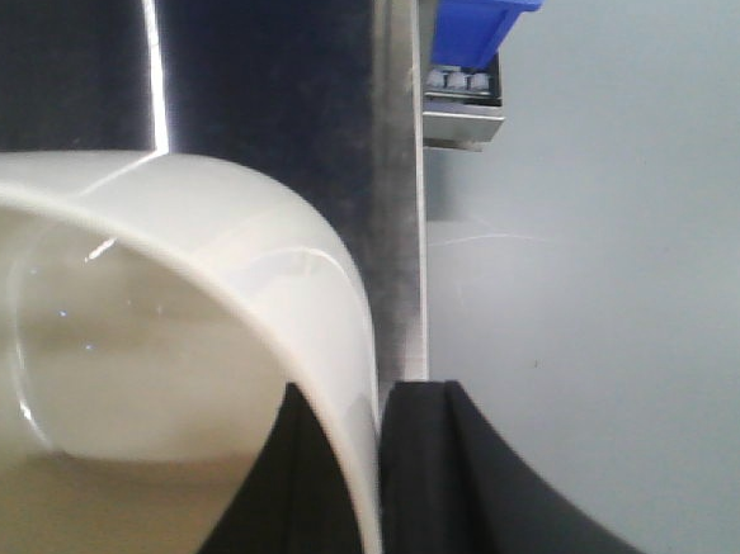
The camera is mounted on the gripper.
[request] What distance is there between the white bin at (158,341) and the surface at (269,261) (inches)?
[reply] 3.5 inches.
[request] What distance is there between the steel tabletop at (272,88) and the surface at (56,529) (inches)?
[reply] 8.8 inches.
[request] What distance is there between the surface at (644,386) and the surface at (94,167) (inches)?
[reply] 44.2 inches.
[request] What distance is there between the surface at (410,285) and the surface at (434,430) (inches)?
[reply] 7.3 inches.
